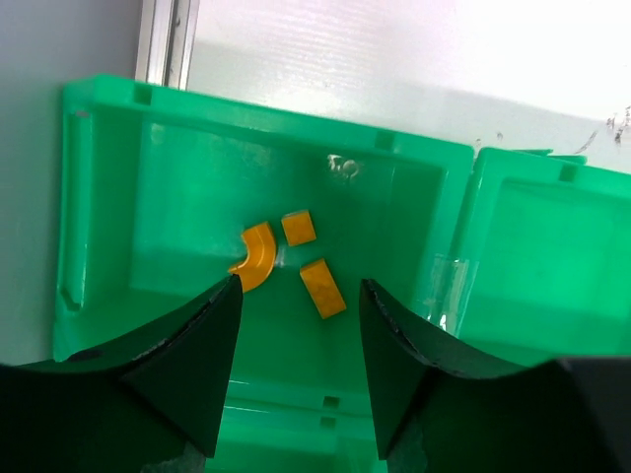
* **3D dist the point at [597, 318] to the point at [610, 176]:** 5in
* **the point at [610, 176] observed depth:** 6in
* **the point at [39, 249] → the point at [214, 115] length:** 5in
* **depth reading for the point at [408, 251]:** 7in
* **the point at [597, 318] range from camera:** 10in
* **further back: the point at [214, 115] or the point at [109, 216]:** The point at [109, 216]
